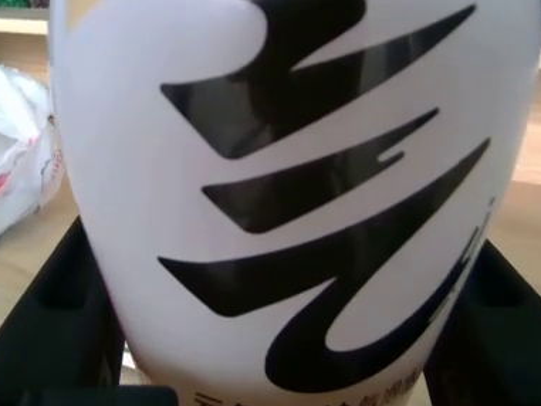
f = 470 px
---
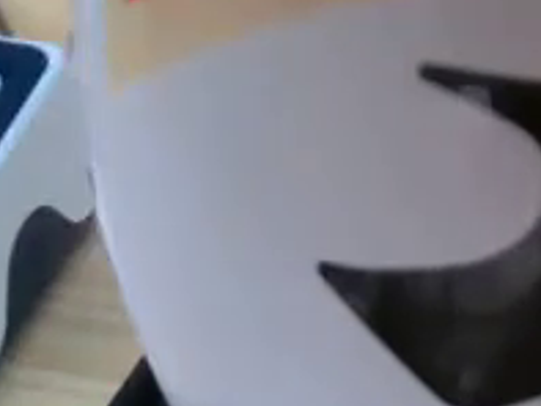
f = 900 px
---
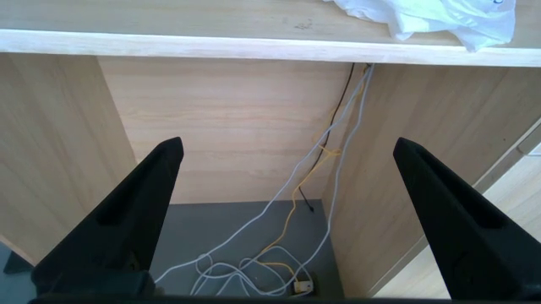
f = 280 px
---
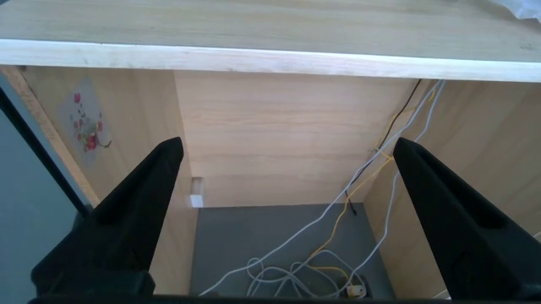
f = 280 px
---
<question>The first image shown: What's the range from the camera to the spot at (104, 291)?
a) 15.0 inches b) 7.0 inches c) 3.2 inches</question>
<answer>c)</answer>
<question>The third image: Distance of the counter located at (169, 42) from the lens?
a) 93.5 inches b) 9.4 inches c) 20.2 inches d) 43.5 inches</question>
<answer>b)</answer>
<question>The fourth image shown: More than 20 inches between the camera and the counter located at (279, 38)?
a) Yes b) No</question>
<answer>b)</answer>
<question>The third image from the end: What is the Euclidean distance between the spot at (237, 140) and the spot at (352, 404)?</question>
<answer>0.8 inches</answer>
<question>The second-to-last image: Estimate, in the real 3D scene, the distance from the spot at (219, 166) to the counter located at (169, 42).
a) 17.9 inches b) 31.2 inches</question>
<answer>b)</answer>
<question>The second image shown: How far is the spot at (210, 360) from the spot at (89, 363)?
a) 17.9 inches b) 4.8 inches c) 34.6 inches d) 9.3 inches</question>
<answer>d)</answer>
